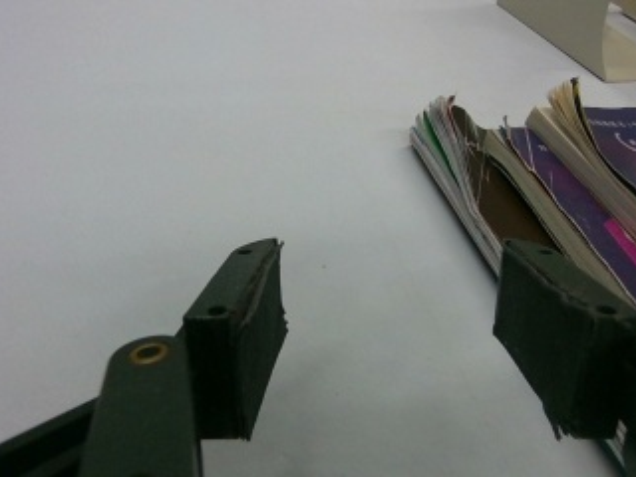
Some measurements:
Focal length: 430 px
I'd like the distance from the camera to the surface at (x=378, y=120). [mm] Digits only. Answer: 215
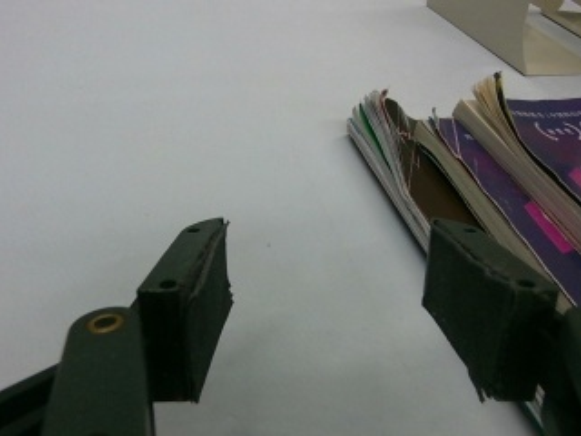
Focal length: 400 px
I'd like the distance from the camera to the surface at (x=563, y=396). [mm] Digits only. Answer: 61
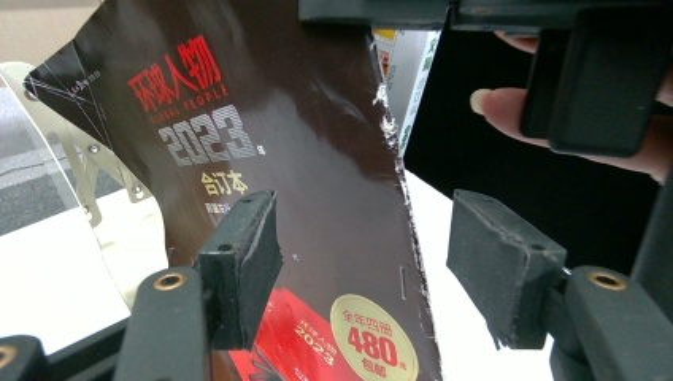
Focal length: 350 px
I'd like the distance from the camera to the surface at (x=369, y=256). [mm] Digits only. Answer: 102
